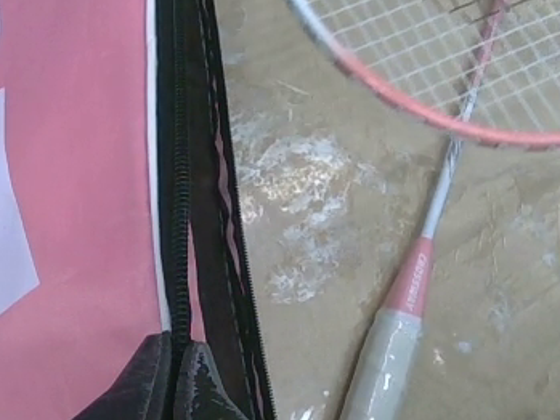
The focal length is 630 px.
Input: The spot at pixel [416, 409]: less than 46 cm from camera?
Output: Yep.
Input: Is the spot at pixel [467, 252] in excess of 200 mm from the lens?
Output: Yep.
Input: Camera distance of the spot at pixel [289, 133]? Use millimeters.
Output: 350
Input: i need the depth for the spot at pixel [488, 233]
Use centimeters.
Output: 36.5
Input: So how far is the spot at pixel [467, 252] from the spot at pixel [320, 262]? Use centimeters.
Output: 8.6
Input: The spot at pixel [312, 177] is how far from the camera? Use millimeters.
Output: 347
